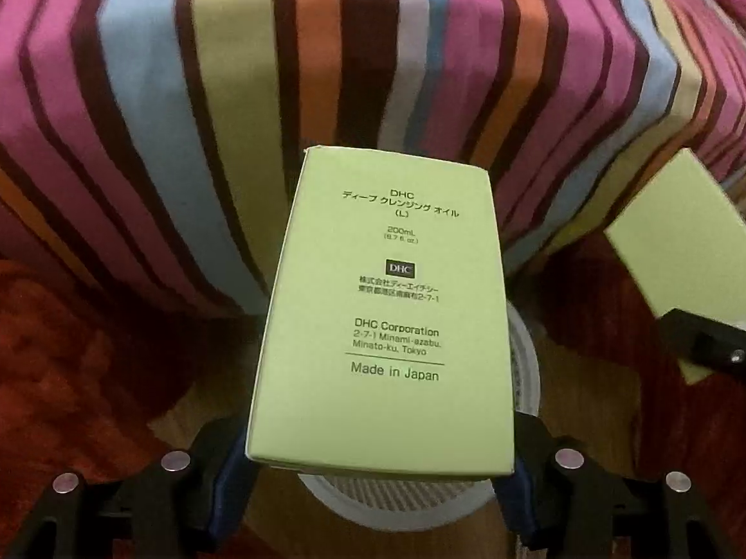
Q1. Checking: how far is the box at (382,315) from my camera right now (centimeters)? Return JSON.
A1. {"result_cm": 8.2}

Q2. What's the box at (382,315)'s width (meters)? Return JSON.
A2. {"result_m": 0.052}

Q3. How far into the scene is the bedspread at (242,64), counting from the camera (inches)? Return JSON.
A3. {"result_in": 5.0}

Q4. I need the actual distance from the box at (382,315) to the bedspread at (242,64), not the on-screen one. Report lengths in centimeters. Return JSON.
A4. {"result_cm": 11.4}

